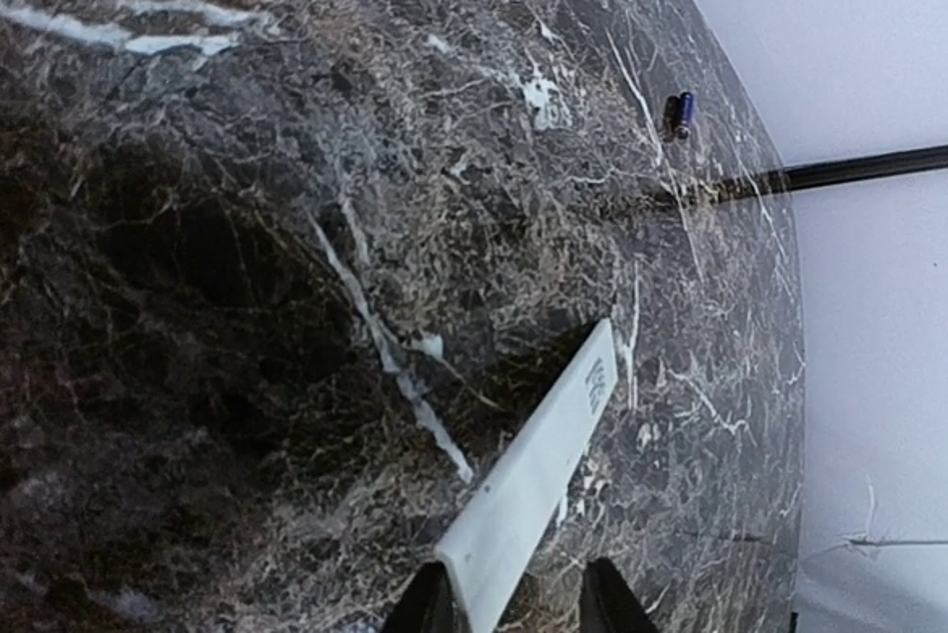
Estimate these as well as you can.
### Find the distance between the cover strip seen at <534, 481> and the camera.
roughly 130 millimeters

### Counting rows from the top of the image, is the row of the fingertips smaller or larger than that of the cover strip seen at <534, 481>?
larger

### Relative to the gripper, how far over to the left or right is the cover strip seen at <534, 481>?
5 millimeters right

